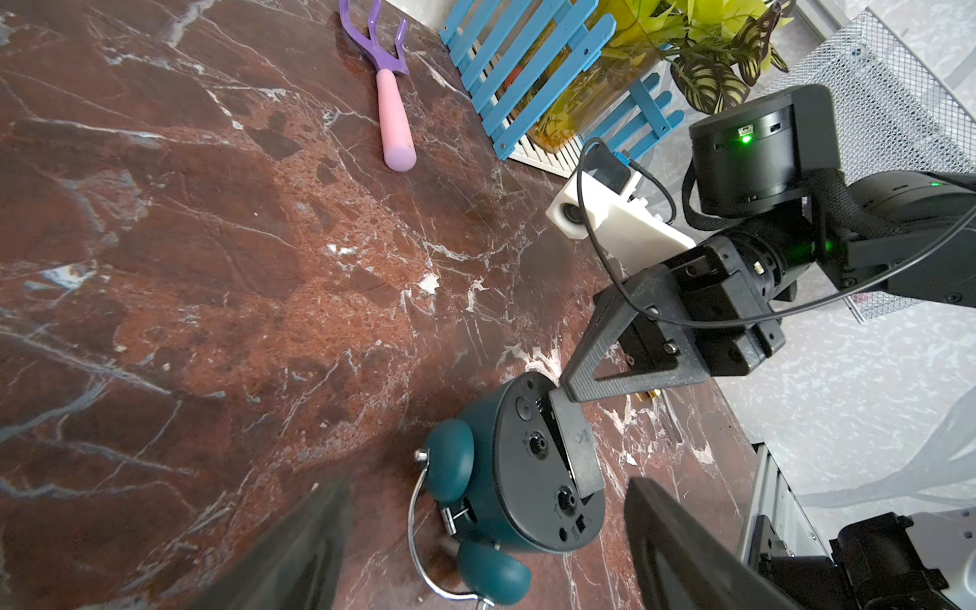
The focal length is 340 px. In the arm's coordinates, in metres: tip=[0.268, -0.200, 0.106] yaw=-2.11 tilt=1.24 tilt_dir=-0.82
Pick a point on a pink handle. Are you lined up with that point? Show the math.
Pink handle: at (394, 128)
Where the gripper would land, going straight down: (350, 535)
Error right in the picture: about -0.039 m (measured in the arm's xy plane; from this camera angle, the point appears right of the landing spot)
Error up in the picture: about 0.258 m
Picture right, in the arm's axes = (cos(yaw), sin(yaw)) = (cos(-2.11), sin(-2.11)) = (-0.513, -0.858)
Picture up, in the arm's axes = (-sin(yaw), cos(yaw)) = (0.858, -0.513)
Move = error right * picture right + error up * picture up = -0.039 * (-0.513, -0.858) + 0.258 * (0.858, -0.513) = (0.241, -0.099) m
Goal = tip + move = (0.268, -0.200) + (0.241, -0.099) = (0.509, -0.299) m
Distance to move = sqrt(0.241^2 + (-0.099)^2) = 0.261 m
Lined up (within 0.02 m)? 0.261 >= 0.02, so no
